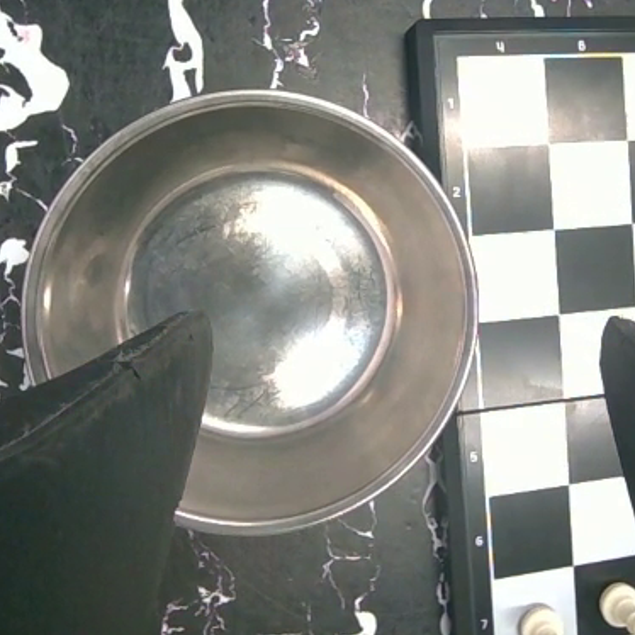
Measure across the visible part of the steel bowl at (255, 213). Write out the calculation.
True size: about 13.8 cm
Edge pixels: (98, 149), (420, 456)
Size in pixels = sqrt((420 - 98)^2 + (456 - 149)^2) = 445 px
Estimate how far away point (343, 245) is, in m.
0.27
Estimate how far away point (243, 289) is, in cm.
26.1
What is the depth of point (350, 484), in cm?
24.0
